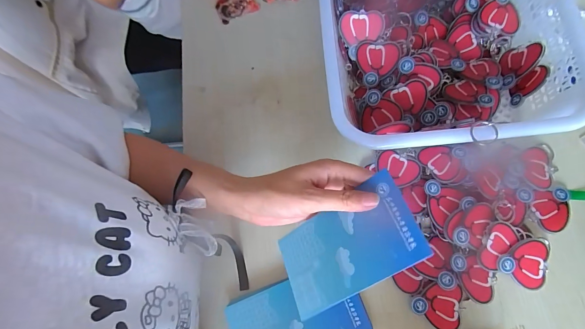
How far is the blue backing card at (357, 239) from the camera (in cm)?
25.6
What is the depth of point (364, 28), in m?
0.343
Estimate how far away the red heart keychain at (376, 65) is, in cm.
35.4
